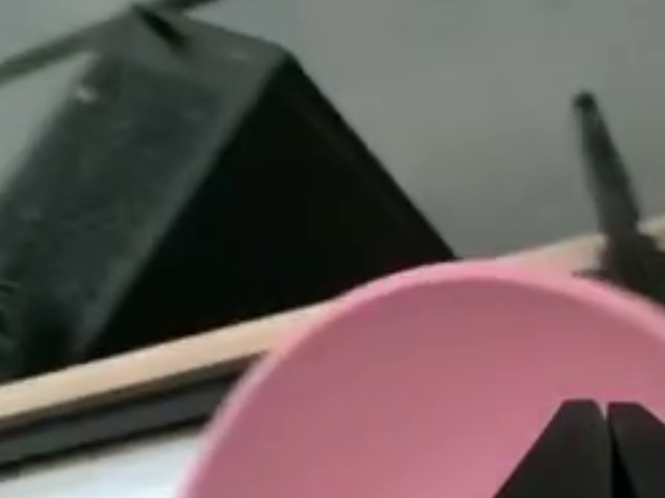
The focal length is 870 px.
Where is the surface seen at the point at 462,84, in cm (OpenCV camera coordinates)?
(20.2, -25.1, 134.2)

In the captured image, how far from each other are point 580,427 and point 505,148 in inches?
46.86

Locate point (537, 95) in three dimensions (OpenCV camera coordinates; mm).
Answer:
(302, -226, 1265)

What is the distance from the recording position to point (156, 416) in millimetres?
419

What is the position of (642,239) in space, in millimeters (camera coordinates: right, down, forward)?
(114, -4, 310)

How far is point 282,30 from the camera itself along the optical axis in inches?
62.98

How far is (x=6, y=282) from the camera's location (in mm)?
909

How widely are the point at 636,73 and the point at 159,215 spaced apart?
710 millimetres

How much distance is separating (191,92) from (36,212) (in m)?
0.20

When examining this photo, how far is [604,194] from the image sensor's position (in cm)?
31.8

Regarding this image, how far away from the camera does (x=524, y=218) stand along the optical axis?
1.18 meters

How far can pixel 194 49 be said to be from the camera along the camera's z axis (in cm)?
94.3

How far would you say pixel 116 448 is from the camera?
0.43m

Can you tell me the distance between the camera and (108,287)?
0.84m

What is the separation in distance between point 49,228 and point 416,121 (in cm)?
61.4

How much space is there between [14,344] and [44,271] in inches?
3.01

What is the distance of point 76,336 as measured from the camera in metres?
0.82

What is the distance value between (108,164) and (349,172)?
0.846 ft
